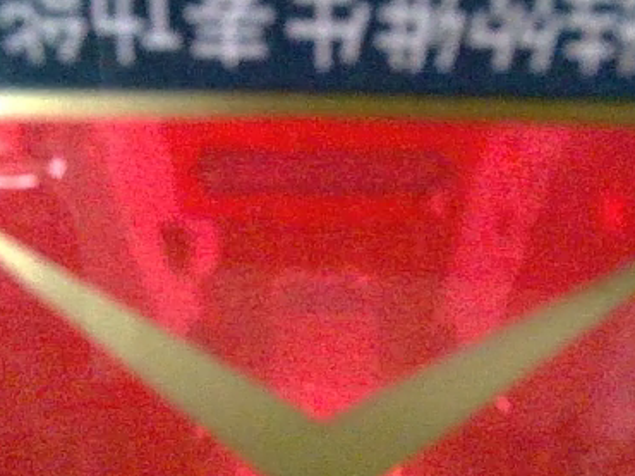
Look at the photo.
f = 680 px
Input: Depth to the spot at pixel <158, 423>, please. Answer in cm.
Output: 5.3
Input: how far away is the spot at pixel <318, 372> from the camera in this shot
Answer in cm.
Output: 5.1
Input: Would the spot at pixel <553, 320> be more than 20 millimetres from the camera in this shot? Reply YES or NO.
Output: YES.
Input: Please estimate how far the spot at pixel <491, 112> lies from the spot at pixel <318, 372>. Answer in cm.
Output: 2.3
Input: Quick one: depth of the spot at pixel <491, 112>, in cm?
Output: 4.7
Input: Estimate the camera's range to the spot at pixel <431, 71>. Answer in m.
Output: 0.046
